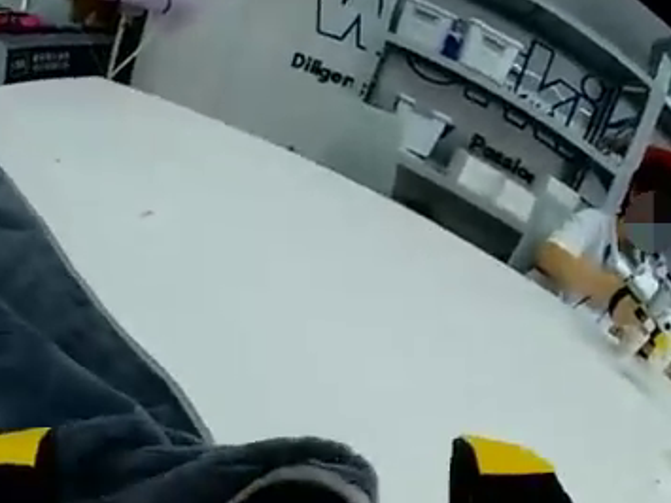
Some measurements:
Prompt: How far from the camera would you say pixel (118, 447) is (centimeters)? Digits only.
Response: 18.4

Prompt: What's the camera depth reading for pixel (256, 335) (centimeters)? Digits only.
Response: 39.3

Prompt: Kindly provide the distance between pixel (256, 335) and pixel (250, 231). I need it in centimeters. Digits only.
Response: 21.3

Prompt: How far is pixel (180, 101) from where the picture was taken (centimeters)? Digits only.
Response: 260.1

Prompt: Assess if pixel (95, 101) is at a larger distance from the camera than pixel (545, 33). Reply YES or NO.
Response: NO

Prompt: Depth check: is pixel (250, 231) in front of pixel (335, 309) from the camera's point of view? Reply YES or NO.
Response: NO

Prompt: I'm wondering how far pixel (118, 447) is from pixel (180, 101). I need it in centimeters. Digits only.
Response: 288.2

